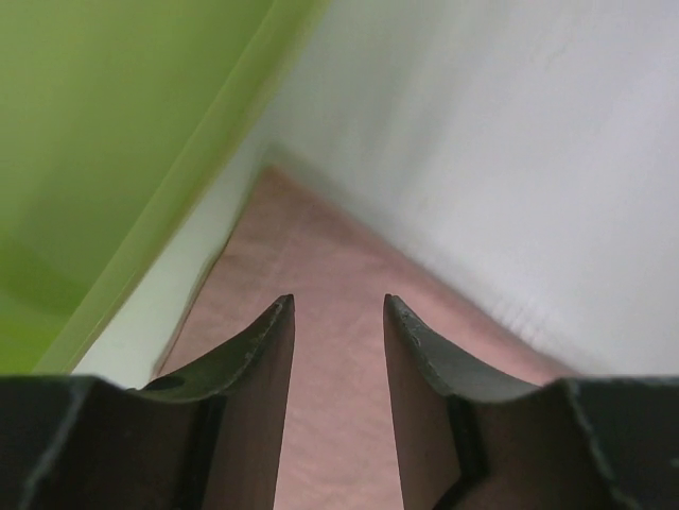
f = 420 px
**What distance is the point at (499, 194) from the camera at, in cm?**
18 cm

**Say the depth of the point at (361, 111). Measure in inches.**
7 in

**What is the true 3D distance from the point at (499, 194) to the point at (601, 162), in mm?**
44 mm

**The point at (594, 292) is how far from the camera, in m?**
0.18 m

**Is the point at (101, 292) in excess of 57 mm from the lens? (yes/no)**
yes

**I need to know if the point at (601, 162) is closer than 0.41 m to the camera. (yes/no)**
yes

